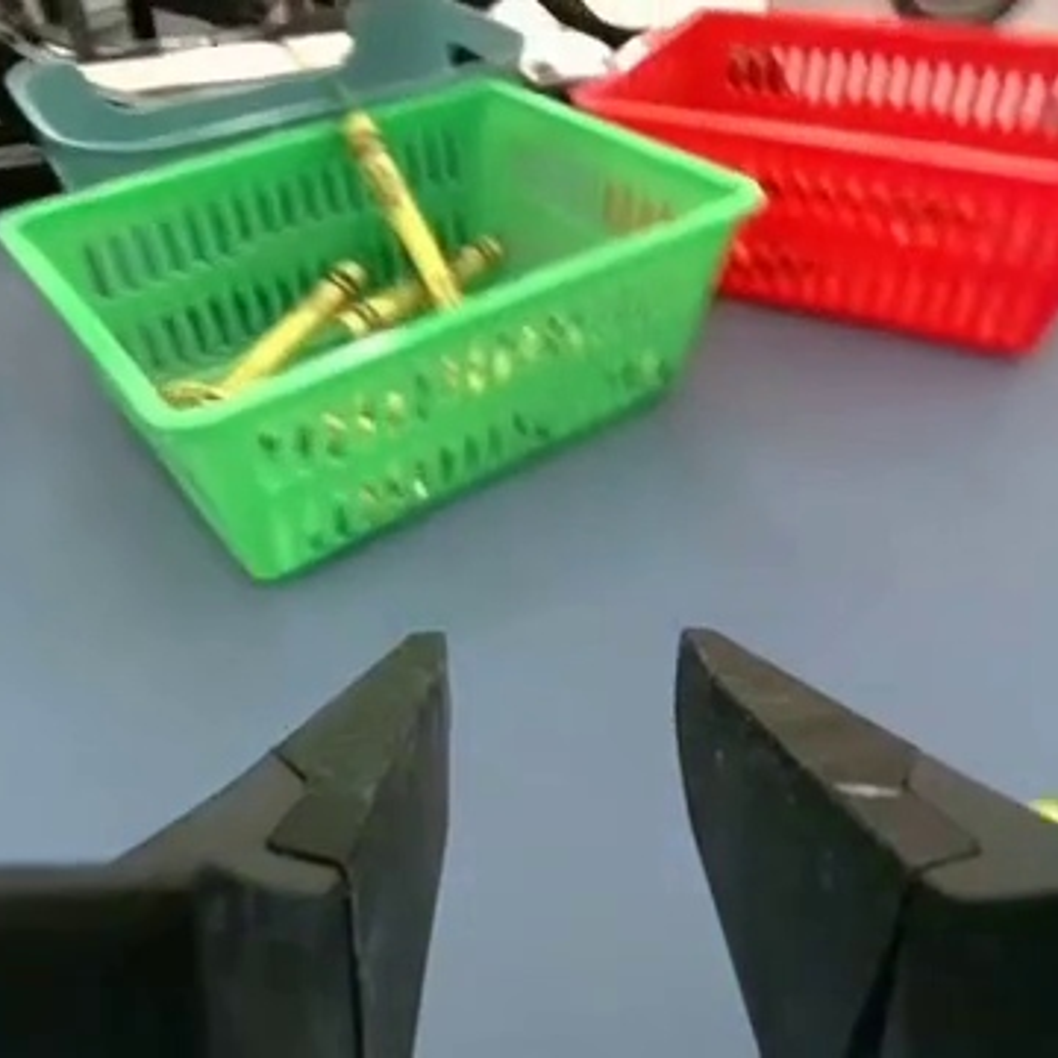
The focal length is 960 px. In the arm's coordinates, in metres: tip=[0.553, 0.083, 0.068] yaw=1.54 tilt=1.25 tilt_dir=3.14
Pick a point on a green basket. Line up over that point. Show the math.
Green basket: at (171, 254)
Going straight down, the gripper lands at: (571, 962)
Error right in the image ~ -0.094 m
Error up in the image ~ 0.171 m
Image right, in the arm's axes = (cos(yaw), sin(yaw)) = (cos(1.54), sin(1.54)) = (0.031, 1.000)
Image up, in the arm's axes = (-sin(yaw), cos(yaw)) = (-1.000, 0.031)
Move = error right * image right + error up * image up = -0.094 * (0.031, 1.000) + 0.171 * (-1.000, 0.031) = (-0.174, -0.089) m
New position = tip + move = (0.553, 0.083) + (-0.174, -0.089) = (0.379, -0.006) m
Length of the move = sqrt((-0.174)**2 + (-0.089)**2) = 0.195 m
Lined up before the move (within 0.02 m)? 0.195 >= 0.02, so no
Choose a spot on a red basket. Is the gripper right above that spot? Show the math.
Red basket: at (1027, 127)
Going straight down, the gripper lands at: (571, 962)
Error right in the image ~ 0.166 m
Error up in the image ~ 0.249 m
Image right, in the arm's axes = (cos(yaw), sin(yaw)) = (cos(1.54), sin(1.54)) = (0.031, 1.000)
Image up, in the arm's axes = (-sin(yaw), cos(yaw)) = (-1.000, 0.031)
Move = error right * image right + error up * image up = 0.166 * (0.031, 1.000) + 0.249 * (-1.000, 0.031) = (-0.244, 0.174) m
New position = tip + move = (0.553, 0.083) + (-0.244, 0.174) = (0.309, 0.257) m
Length of the move = sqrt((-0.244)**2 + 0.174**2) = 0.300 m
Lined up (within 0.02 m)? 0.300 >= 0.02, so no
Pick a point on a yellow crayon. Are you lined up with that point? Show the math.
Yellow crayon: at (380, 174)
Going straight down, the gripper lands at: (571, 962)
Error right in the image ~ -0.038 m
Error up in the image ~ 0.191 m
Image right, in the arm's axes = (cos(yaw), sin(yaw)) = (cos(1.54), sin(1.54)) = (0.031, 1.000)
Image up, in the arm's axes = (-sin(yaw), cos(yaw)) = (-1.000, 0.031)
Move = error right * image right + error up * image up = -0.038 * (0.031, 1.000) + 0.191 * (-1.000, 0.031) = (-0.192, -0.032) m
New position = tip + move = (0.553, 0.083) + (-0.192, -0.032) = (0.361, 0.051) m
Length of the move = sqrt((-0.192)**2 + (-0.032)**2) = 0.195 m
Lined up (within 0.02 m)? 0.195 >= 0.02, so no
